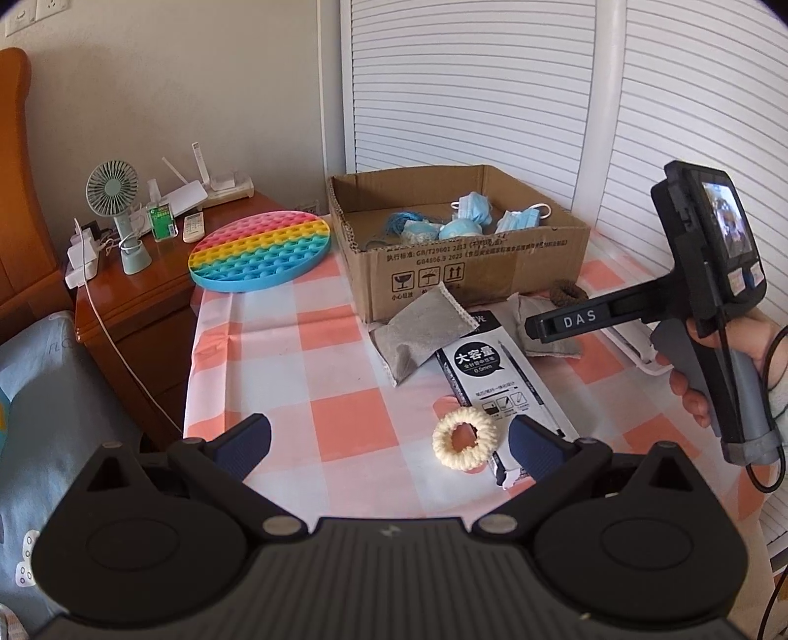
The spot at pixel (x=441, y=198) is 2 cm above the table.
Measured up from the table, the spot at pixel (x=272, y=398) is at 0 cm.
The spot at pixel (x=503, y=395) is 2 cm above the table.
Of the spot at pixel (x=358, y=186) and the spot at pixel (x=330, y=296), the spot at pixel (x=358, y=186) is higher.
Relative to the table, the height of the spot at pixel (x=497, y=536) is 16 cm.
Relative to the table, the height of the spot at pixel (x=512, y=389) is 2 cm.
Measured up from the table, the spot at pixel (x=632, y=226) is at 2 cm.
